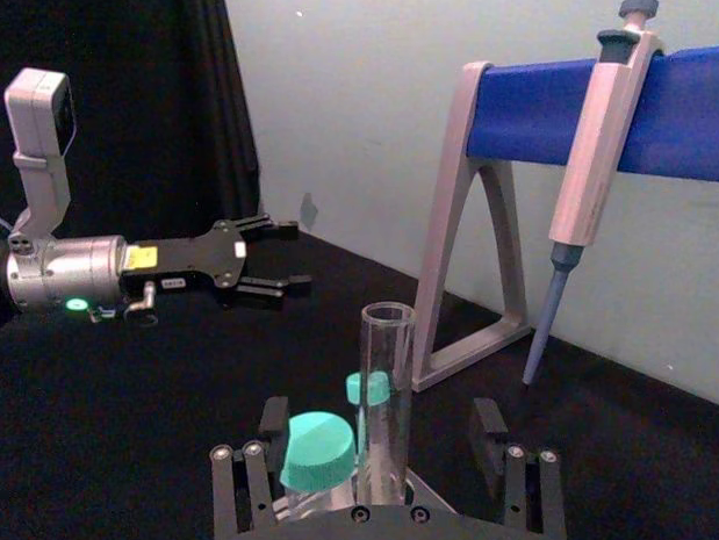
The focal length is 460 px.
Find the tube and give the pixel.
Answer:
[385, 395]

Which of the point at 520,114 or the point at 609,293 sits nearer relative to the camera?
the point at 520,114

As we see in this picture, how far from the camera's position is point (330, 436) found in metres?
0.190

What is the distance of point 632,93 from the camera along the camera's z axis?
24.7cm

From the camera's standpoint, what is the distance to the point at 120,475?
1.082 feet

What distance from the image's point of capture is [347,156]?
70.5 cm

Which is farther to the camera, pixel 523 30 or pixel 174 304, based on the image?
pixel 174 304

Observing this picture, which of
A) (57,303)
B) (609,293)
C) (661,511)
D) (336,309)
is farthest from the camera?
(336,309)

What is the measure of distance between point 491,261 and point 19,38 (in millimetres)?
833

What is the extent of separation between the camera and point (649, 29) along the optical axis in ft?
1.129

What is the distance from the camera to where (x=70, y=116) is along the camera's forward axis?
0.989ft

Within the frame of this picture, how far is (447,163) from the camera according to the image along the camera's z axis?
369 millimetres

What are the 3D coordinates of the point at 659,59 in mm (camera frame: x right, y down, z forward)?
(167, -117, 252)

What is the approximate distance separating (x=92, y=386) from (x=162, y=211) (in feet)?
1.908

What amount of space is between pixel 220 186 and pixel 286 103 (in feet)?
0.806

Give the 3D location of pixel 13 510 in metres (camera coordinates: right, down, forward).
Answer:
(-0.233, 0.162, 0.307)

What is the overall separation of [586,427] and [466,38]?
0.394 metres

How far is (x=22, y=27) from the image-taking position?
744 millimetres
